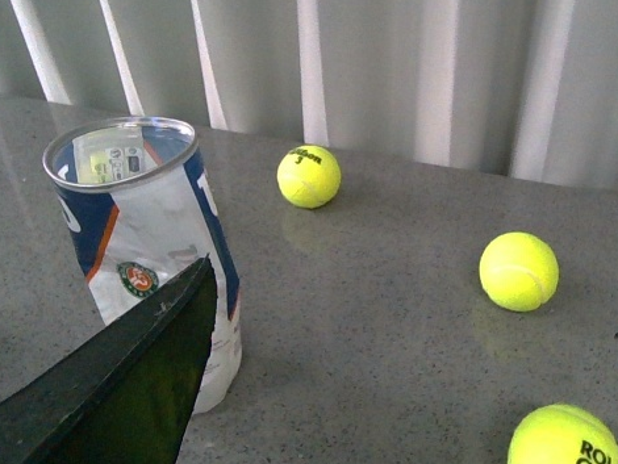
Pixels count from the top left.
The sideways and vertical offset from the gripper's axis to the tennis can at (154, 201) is 125 millimeters to the left and 82 millimeters down.
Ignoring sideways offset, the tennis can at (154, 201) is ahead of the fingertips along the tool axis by 143 millimeters.
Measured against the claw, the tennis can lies left.
